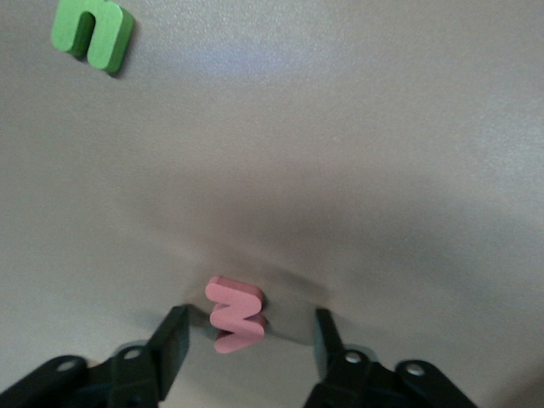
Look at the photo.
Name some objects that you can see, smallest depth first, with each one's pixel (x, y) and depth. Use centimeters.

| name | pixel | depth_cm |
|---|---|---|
| green foam letter | [101, 30] | 12.0 |
| pink foam letter | [236, 313] | 14.8 |

